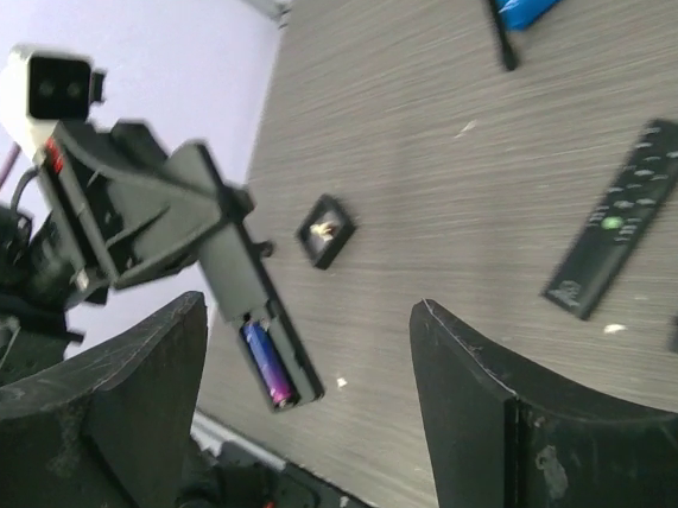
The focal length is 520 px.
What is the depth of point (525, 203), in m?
0.436
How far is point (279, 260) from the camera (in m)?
0.703
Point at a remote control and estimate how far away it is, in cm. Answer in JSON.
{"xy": [669, 143], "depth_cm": 34.7}
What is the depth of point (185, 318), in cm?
12.7
